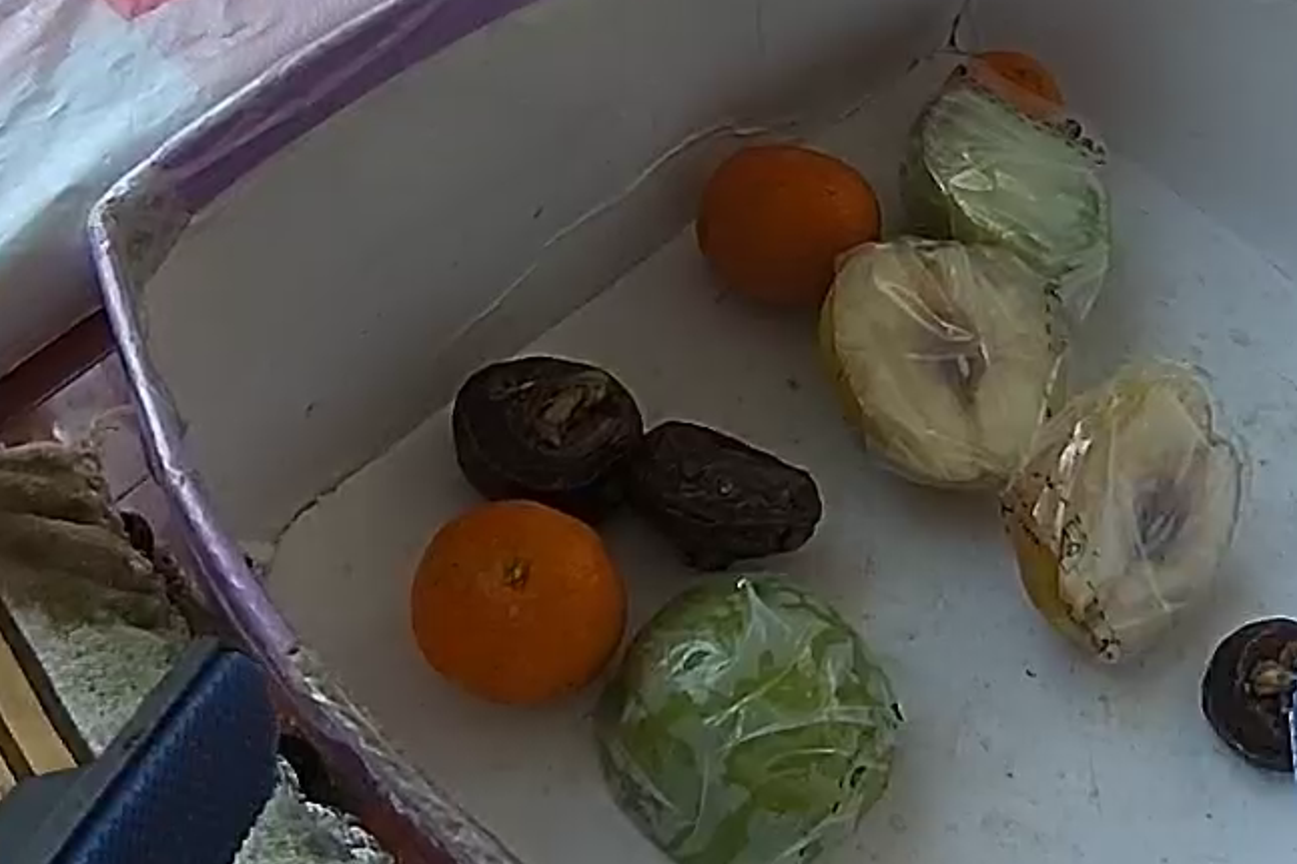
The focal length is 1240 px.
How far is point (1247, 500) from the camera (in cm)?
31.2
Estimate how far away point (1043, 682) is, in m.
0.27
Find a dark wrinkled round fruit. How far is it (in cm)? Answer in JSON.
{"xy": [552, 432], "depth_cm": 25.3}
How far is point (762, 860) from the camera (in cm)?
21.4
